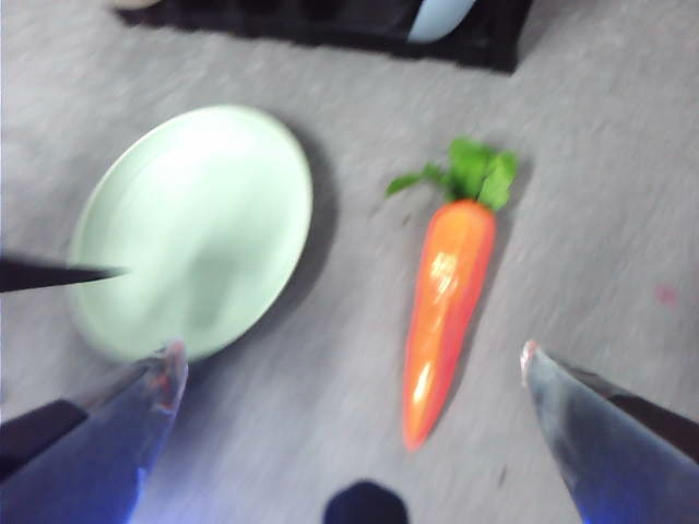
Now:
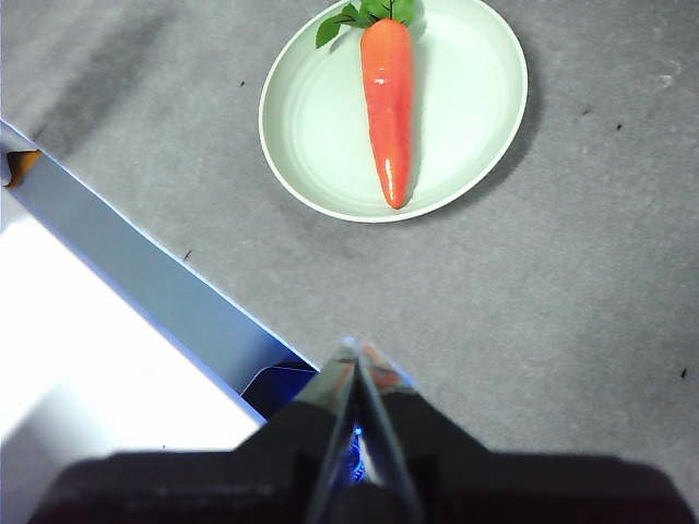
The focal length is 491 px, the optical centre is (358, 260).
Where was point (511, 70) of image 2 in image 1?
[295, 188]
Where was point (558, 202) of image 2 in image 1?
[362, 309]
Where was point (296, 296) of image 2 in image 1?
hidden
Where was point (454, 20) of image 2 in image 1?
[243, 147]
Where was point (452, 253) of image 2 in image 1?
[274, 384]
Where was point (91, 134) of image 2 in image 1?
out of view
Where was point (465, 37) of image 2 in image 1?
[256, 161]
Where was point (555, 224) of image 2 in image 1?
[362, 332]
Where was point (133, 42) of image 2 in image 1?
out of view
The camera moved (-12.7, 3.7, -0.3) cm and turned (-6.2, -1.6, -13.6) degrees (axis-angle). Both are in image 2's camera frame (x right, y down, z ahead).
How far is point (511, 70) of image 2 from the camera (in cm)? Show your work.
In image 1: (295, 188)
Lens distortion: small
With the camera's turn undone = (295, 188) rotated by (6.2, 1.6, 13.6) degrees = (333, 122)
Disparity in x = 333 - 511 = -178 px
Pixels from centre = 333 - 358 = -25 px
Depth = (focal length * move right - pixels from centre * move ahead) / disparity = (491 * (-12.7) - (-25) * (-0.3)) / (-178) = (-6235.7 - 7.5) / (-178) = -6243.2 / (-178) = 35.1 cm
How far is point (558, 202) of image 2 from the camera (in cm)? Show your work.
In image 1: (362, 309)
Lens distortion: small
With the camera's turn undone = (362, 309) rotated by (6.2, 1.6, 13.6) degrees = (370, 257)
Disparity in x = 370 - 558 = -188 px
Pixels from centre = 370 - 358 = 12 px
Depth = (focal length * move right - pixels from centre * move ahead) / disparity = (491 * (-12.7) - 12 * (-0.3)) / (-188) = (-6235.7 - (-3.6)) / (-188) = -6232.1 / (-188) = 33.1 cm
